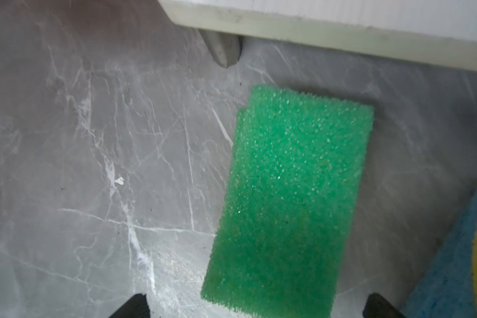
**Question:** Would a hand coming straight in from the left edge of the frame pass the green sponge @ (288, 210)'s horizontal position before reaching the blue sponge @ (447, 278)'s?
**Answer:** yes

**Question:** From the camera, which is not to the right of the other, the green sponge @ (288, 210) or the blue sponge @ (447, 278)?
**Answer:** the green sponge

